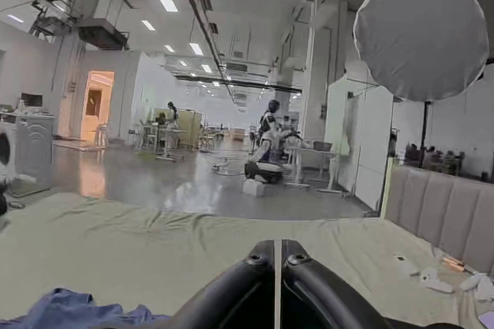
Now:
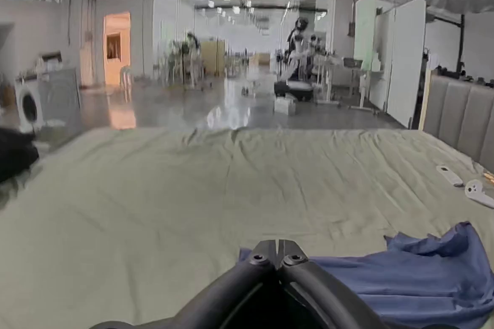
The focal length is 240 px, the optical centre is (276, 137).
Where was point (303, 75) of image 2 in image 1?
[274, 156]
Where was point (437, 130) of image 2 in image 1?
[397, 218]
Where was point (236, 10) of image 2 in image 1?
[215, 84]
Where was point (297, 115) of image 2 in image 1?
[265, 197]
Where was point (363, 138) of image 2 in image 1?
[322, 229]
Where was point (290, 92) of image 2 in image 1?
[260, 173]
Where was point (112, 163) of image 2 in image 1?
[77, 234]
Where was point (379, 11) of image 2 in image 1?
[350, 95]
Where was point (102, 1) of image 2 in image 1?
[90, 54]
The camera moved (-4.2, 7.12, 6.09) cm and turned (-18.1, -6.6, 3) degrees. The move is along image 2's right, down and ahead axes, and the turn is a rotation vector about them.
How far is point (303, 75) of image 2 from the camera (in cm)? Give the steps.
In image 1: (274, 156)
Lens distortion: small
With the camera's turn undone = (274, 156) rotated by (18.1, 6.6, -3) degrees = (301, 78)
Disparity in y = 78 - 75 = 3 px, too small to triangulate
Estimated depth: about 457.1 cm
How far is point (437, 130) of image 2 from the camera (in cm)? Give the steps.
In image 1: (397, 218)
Lens distortion: too large to triangulate
Estimated depth: about 114.2 cm
